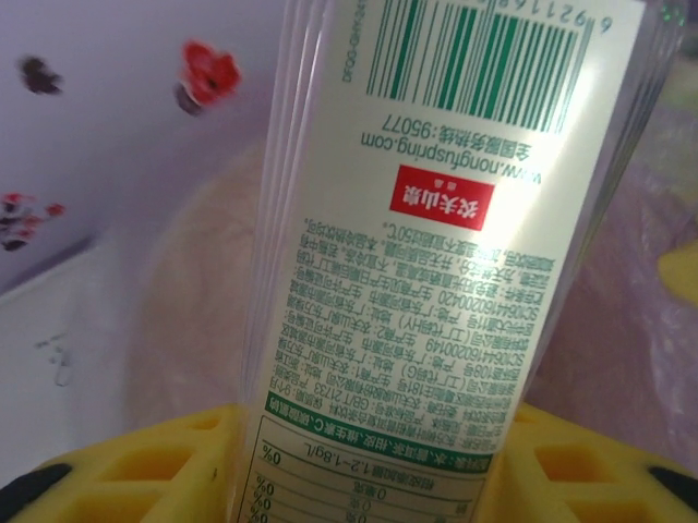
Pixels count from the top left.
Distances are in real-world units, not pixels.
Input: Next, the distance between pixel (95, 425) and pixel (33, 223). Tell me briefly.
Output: roughly 0.290 m
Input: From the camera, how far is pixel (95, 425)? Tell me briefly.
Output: It's 0.410 m away.
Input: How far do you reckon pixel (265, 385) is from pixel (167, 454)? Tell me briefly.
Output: Straight line: 0.021 m.
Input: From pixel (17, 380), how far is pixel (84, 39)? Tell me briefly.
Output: Close to 0.353 m.
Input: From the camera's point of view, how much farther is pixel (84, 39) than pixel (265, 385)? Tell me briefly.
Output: It's 0.347 m deeper.
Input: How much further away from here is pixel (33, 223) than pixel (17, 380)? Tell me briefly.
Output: Roughly 0.098 m farther from the camera.
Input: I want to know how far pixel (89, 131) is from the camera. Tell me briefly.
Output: Looks like 0.487 m.
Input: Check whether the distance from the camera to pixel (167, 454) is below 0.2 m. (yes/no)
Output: yes
